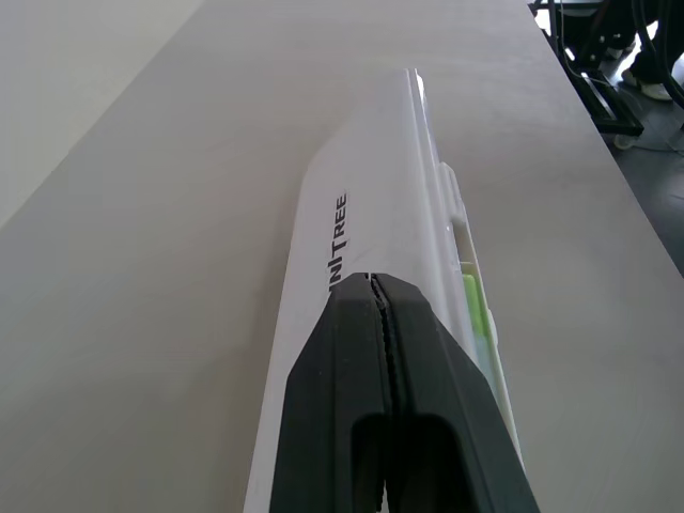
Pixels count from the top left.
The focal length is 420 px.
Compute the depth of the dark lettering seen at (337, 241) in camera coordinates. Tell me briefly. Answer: The camera is 166 millimeters from the dark lettering seen at (337, 241).
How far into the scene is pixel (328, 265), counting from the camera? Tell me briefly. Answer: Roughly 160 millimeters from the viewpoint.
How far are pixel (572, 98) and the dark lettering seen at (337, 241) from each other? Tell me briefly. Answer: About 301 millimeters.
